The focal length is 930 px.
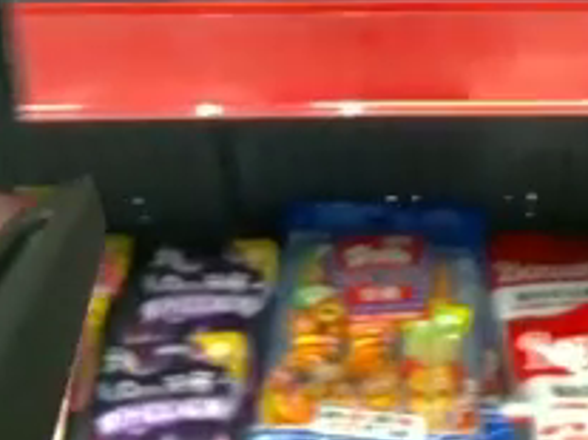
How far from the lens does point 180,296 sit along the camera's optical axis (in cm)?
74.5

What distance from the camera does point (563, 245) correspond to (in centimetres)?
75.1

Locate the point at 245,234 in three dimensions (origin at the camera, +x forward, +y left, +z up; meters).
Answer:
(0.806, 0.038, -0.014)

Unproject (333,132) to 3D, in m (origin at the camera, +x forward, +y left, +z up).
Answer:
(0.733, -0.033, 0.067)

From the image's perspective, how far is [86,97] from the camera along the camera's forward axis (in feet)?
1.10

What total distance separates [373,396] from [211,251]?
0.682 ft

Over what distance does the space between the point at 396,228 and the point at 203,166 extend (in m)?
0.17

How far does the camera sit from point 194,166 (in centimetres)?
77.2

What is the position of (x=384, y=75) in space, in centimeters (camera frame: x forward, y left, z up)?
(32.4, -3.2, 5.0)

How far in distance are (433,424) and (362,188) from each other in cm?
22.4

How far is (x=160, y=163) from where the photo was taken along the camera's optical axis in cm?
77.4

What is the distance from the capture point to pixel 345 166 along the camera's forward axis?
2.478 ft

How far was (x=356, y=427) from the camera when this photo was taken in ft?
2.06

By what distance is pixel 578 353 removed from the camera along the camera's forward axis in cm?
63.4

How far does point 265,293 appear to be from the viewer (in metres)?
0.73
